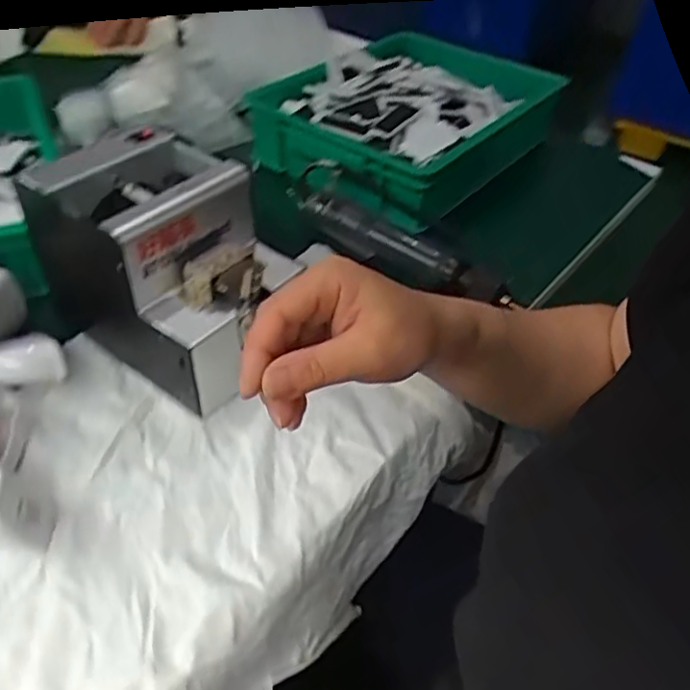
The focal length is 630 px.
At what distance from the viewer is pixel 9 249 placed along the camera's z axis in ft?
1.683

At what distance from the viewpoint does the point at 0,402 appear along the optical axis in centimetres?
41.6

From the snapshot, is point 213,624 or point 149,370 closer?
point 213,624

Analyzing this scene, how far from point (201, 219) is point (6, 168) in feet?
1.020

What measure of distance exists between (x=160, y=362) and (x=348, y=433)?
15.4cm

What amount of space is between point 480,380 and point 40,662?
304 mm

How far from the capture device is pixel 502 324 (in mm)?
400

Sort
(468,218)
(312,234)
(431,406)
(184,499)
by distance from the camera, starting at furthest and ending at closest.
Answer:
1. (468,218)
2. (312,234)
3. (431,406)
4. (184,499)

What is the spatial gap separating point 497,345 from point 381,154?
380 millimetres

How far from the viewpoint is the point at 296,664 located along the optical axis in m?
0.491

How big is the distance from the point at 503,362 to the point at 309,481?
0.159 m

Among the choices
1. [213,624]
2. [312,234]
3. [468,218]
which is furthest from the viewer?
[468,218]

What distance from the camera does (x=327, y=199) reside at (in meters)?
0.648

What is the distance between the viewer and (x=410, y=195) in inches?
25.57

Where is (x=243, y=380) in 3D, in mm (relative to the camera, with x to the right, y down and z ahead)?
(-49, 17, 302)

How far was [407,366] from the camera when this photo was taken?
341 millimetres

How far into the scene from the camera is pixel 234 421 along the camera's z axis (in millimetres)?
485

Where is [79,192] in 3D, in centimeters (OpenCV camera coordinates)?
(-19.4, -11.1, 46.1)

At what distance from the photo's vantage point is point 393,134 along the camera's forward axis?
2.357ft

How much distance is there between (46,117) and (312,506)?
486mm

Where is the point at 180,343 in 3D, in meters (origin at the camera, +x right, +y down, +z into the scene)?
(-0.111, -0.001, 0.426)

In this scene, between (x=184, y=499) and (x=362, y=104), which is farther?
(x=362, y=104)
